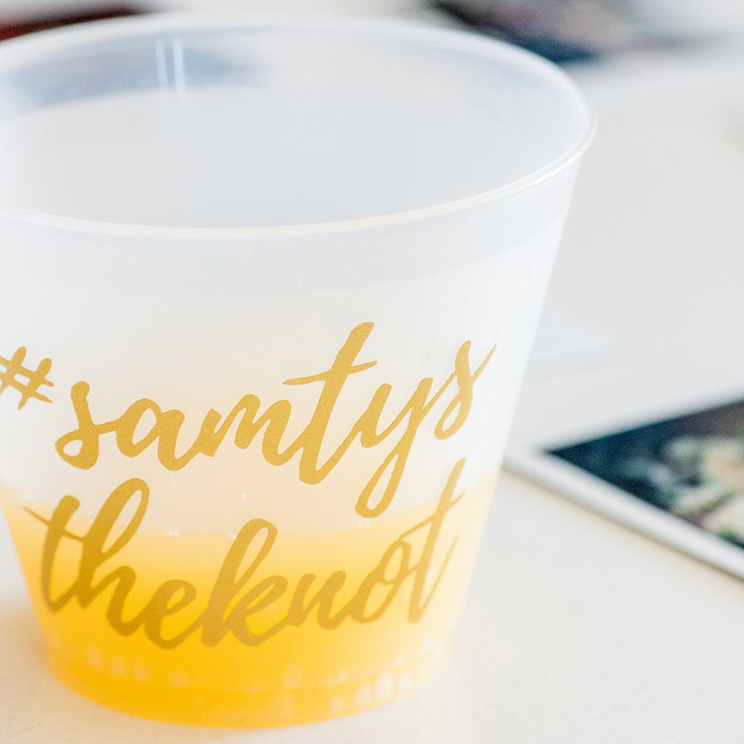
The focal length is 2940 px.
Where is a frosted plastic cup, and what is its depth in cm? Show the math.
Position in the image: (245, 334)
Endpoints: (235, 21), (250, 725)
Apparent size = √((250 − 235)² + (725 − 21)²) = 704 px
Real size ≈ 8.2 cm
Depth = focal length × real size / apparent size = 2940 × 8.2 / 704 = 34.2 cm
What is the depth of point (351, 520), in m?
0.34
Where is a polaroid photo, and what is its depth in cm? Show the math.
Position in the image: (584, 16)
Endpoints: (417, 3), (741, 26)
Apparent size = √((741 − 417)² + (26 − 3)²) = 325 px
Real size ≈ 6.8 cm
Depth = focal length × real size / apparent size = 2940 × 6.8 / 325 = 61.5 cm
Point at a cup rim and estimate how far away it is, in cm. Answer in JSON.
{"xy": [247, 26], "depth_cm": 37.9}
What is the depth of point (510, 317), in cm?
34.2
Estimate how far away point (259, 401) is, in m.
0.33
